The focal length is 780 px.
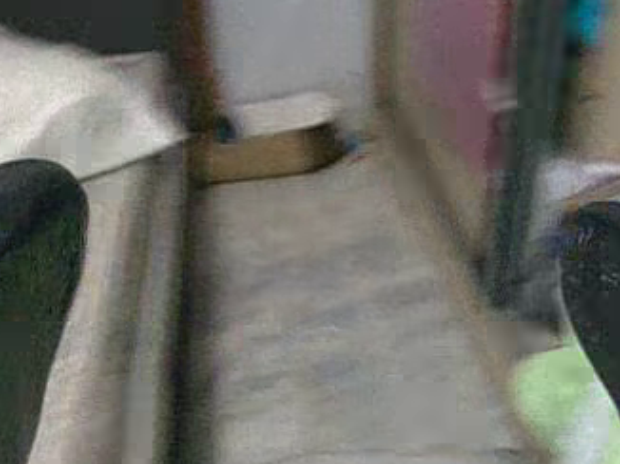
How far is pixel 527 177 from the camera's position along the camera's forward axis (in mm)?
1068

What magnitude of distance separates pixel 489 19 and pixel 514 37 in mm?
80

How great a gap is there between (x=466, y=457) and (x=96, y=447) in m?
0.551

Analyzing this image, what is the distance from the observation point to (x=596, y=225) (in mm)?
98

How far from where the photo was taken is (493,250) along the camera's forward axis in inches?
44.66

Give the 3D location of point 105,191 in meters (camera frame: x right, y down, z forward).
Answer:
(-0.252, -0.050, 0.940)

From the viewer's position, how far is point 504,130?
1060mm

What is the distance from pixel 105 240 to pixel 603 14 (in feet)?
2.246

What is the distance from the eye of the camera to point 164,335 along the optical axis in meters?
0.867

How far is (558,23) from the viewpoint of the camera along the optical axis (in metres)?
0.978

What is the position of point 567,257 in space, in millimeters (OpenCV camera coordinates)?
(35, 3, 107)

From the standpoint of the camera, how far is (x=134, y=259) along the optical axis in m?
0.869

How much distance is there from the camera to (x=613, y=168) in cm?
103.3

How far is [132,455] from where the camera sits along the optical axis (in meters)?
0.697

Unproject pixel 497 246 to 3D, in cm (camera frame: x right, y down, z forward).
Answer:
(26.7, 2.0, 112.5)

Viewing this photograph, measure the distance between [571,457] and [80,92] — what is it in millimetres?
701

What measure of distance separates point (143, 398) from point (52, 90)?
0.414 meters
